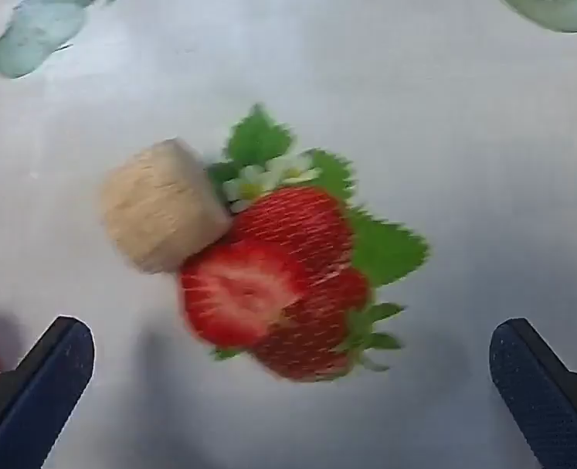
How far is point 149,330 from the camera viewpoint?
140 mm

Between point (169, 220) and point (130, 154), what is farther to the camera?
point (130, 154)

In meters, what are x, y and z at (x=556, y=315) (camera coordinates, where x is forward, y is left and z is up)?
(0.125, -0.080, -0.026)

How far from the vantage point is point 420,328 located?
0.130 meters

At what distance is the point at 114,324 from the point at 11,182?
0.081m

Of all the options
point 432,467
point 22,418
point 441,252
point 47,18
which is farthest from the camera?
point 47,18

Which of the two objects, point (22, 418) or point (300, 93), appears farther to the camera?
point (300, 93)

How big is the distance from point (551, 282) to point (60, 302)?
0.158 m

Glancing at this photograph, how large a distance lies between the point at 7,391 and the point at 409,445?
99 mm

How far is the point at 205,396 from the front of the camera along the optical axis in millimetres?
129

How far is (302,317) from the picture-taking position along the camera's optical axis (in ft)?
0.446

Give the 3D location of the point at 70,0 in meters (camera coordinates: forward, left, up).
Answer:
(0.220, 0.122, 0.126)

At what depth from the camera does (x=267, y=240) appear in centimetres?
14.7

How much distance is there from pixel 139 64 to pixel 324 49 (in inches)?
3.13

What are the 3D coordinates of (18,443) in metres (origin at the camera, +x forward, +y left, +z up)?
(0.072, 0.050, -0.040)

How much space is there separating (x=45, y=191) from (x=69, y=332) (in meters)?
0.088

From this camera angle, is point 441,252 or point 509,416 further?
point 441,252

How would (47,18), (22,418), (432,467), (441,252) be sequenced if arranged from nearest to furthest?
(22,418)
(432,467)
(441,252)
(47,18)

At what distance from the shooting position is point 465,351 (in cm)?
12.5

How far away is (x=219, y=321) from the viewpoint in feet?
0.454

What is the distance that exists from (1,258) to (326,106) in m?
0.135

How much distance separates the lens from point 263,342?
0.440 feet

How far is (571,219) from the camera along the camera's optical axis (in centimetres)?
13.6
